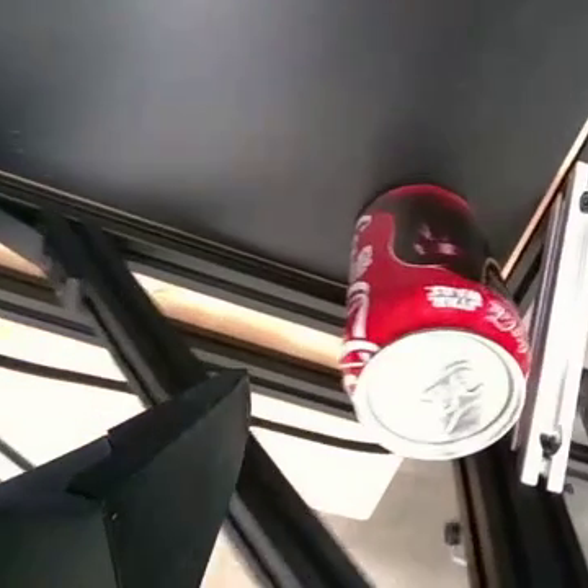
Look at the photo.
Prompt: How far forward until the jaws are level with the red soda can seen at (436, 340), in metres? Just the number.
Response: 0.058

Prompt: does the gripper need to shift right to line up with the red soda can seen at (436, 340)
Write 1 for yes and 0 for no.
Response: 1

